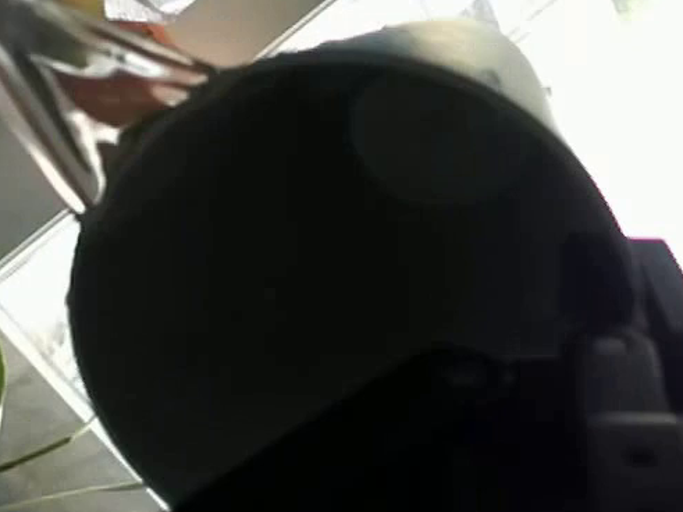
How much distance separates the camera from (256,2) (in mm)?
427

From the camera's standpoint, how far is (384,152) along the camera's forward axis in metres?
0.23

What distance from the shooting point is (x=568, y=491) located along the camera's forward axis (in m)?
0.13

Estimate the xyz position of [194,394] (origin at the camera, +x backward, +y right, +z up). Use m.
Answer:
(-0.186, -0.026, -0.024)

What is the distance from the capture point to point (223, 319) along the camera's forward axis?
0.20 metres

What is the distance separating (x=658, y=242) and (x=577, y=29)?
0.35 meters

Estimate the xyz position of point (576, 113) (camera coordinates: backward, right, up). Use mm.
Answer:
(-495, 117, 71)

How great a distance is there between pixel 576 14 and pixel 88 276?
0.37m

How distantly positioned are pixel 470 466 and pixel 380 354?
0.299 ft

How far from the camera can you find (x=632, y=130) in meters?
0.50

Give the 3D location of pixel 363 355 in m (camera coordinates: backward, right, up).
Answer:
(-0.211, 0.005, -0.020)

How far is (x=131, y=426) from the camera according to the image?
0.17m

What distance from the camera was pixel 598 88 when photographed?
0.49m

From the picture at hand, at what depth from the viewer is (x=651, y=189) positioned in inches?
19.97

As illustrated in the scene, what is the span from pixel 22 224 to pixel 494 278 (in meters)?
0.33

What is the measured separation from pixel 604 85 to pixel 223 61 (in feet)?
0.61

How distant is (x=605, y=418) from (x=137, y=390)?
95 millimetres

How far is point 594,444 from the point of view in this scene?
97mm
